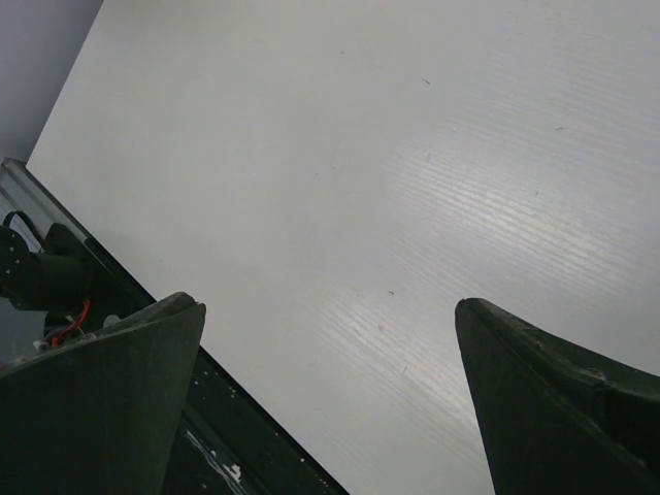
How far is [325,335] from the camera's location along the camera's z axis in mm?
363

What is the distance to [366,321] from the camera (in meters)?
0.348

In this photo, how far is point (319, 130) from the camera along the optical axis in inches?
15.63

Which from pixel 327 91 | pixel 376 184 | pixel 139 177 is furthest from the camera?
pixel 139 177

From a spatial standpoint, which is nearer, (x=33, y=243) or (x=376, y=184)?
(x=376, y=184)

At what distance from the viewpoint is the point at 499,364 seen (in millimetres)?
109

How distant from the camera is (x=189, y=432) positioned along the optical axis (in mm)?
412

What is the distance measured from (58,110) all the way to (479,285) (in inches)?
24.18

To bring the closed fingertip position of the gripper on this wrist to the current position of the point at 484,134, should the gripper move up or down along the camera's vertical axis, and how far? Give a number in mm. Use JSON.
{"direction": "up", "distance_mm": 101}

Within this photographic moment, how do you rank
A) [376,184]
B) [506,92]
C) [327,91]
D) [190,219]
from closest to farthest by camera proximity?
[506,92]
[376,184]
[327,91]
[190,219]

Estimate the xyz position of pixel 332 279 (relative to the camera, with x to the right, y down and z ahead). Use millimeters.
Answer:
(2, 27, 368)

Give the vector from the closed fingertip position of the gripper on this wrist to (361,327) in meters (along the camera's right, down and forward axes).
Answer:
(0.026, 0.045, 0.199)

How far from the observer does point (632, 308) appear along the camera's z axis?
0.865 feet

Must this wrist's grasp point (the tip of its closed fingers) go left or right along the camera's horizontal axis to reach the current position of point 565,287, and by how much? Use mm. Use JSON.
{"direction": "right", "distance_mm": 153}

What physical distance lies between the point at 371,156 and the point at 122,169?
32.5 centimetres

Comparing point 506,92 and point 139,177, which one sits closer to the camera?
point 506,92

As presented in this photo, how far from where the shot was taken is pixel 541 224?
296mm

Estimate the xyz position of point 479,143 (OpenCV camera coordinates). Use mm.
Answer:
(110, -76, 326)

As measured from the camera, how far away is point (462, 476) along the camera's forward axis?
11.67 inches

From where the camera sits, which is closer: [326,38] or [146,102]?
[326,38]

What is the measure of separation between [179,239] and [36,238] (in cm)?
25.8

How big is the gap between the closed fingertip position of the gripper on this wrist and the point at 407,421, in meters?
0.209

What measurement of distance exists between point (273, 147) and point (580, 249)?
10.67 inches

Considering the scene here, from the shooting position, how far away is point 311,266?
14.94 inches

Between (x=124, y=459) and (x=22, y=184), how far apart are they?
0.681 meters

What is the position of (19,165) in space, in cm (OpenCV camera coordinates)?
(-45.8, -12.1, 65.4)

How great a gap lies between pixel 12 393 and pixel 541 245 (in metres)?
0.297
